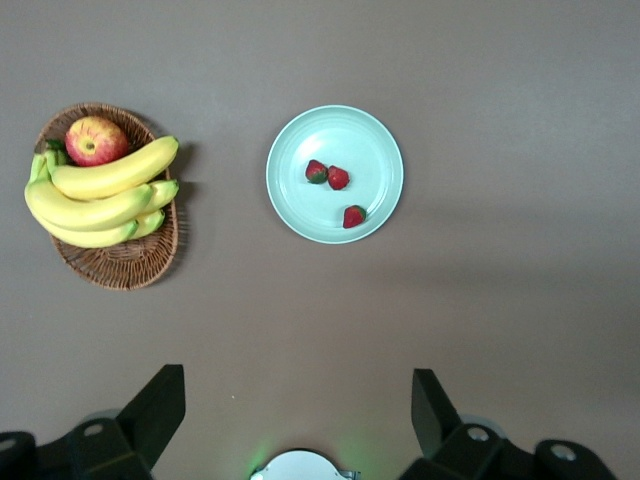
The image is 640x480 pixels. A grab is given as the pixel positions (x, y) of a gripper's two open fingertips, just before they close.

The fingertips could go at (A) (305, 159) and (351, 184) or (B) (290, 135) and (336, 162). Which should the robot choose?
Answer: A

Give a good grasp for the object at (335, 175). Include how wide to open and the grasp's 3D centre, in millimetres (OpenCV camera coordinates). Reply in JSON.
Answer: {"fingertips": [[322, 192], [332, 157]], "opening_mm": 52, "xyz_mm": [6, -103, 578]}

